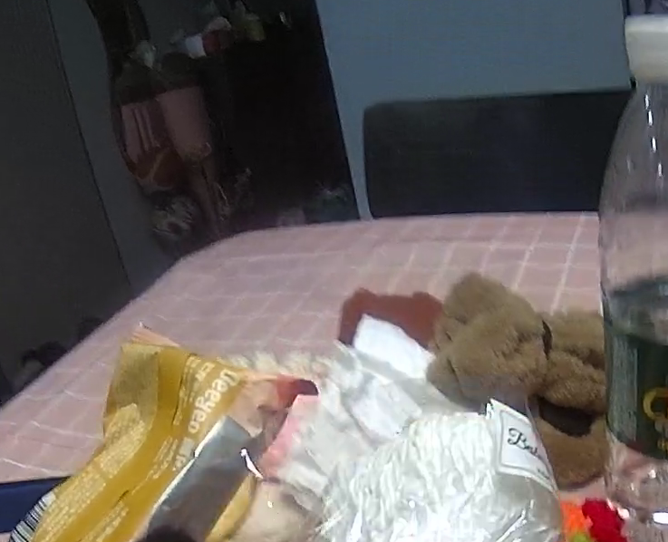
(1) What is the distance between the camera and the point at (306, 204) (m)? No need to be exact.
Solution: 3.5
(2) Determine whether the point at (102, 95) is positioned at a distance of less than 7 metres from the camera. (yes/no)
Solution: yes
(3) More than 4.7 metres between the camera and the point at (150, 107)? (yes/no)
Solution: no
(4) From this vantage point, how far off is the point at (392, 16) (m)? No need to be exact.
Solution: 1.9
(5) What's the straight distance from the point at (102, 95) over to the point at (392, 16) (m)? No need to be exact.
Solution: 1.4
(6) State how much farther from the camera the point at (153, 7) is than the point at (574, 377). Measure in m. No need to be exact.
Solution: 2.7
